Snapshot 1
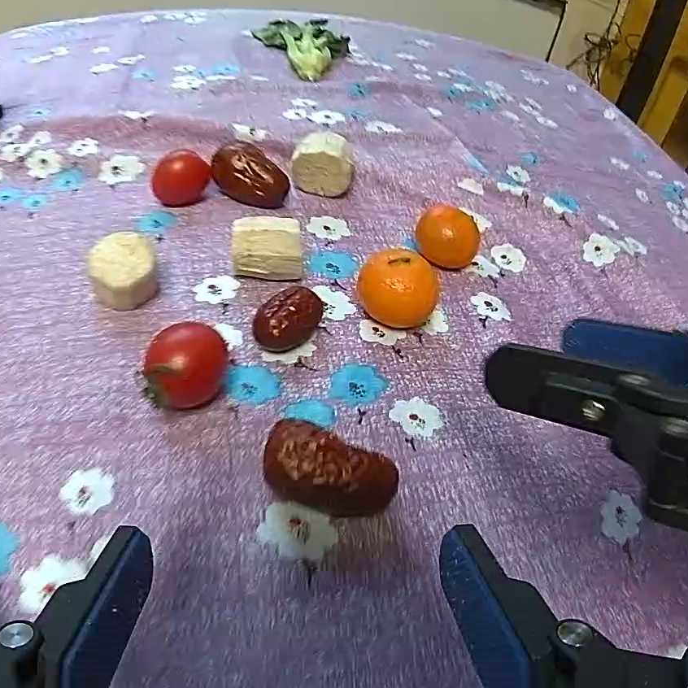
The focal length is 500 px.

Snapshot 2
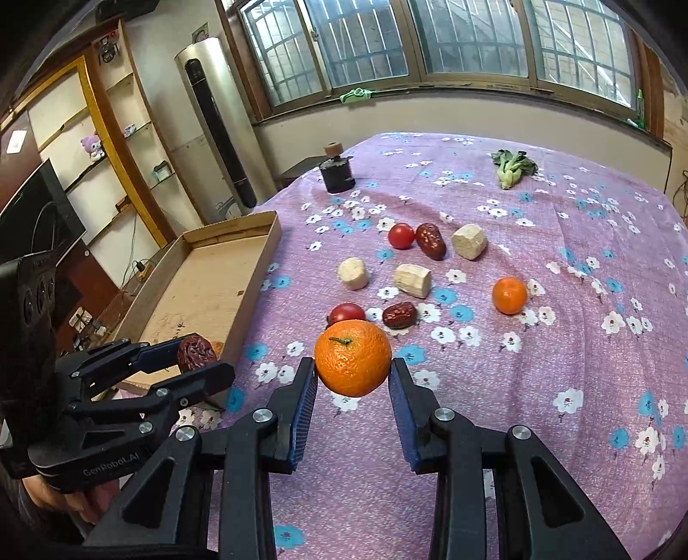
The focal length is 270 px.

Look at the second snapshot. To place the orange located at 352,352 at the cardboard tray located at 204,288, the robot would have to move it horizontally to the left in the image.
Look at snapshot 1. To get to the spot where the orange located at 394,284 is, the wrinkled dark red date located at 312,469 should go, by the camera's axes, 0.04 metres to the right, 0.07 metres up and 0.05 metres forward.
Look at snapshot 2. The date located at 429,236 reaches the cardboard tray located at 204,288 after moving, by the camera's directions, 0.30 metres to the left, 0.05 metres down and 0.06 metres forward.
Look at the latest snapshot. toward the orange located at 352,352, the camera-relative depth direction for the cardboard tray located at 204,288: closer
